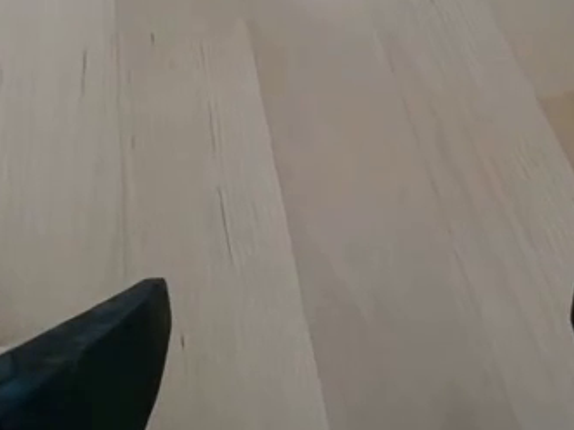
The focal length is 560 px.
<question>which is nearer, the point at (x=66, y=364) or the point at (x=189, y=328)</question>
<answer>The point at (x=66, y=364)</answer>
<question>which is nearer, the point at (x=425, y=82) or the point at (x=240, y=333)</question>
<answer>The point at (x=240, y=333)</answer>
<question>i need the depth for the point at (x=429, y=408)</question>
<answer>0.15 m</answer>
